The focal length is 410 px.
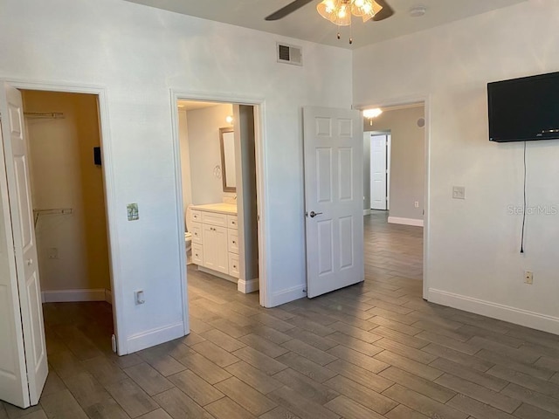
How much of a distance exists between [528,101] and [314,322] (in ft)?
8.64

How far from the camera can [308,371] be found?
295 cm

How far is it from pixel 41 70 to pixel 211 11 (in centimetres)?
140

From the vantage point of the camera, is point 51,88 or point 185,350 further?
point 185,350

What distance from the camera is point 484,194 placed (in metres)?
3.80

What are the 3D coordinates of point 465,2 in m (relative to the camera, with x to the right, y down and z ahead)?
(1.53, -1.70, 3.32)

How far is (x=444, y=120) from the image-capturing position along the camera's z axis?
13.1ft

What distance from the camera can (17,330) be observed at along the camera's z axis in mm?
2516

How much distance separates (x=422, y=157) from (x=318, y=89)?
201 inches

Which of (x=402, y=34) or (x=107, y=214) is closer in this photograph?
(x=107, y=214)

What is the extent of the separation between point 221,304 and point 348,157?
2185mm

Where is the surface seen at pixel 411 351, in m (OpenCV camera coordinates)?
(1.05, 1.12, 3.21)

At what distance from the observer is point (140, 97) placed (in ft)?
10.6

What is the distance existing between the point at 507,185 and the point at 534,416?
1.99m

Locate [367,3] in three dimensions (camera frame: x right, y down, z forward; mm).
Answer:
(509, -1192, 2350)

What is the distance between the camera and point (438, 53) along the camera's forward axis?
398cm

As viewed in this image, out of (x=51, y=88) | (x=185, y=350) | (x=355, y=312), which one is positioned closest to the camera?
(x=51, y=88)

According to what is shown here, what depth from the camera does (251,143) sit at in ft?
15.5

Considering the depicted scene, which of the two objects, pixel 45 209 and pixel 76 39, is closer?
pixel 76 39

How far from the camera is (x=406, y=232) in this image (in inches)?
324

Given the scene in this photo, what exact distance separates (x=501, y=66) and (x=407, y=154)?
5.62 meters

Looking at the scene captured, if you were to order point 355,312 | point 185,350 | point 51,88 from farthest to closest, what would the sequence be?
1. point 355,312
2. point 185,350
3. point 51,88

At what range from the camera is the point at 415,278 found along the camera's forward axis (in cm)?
516
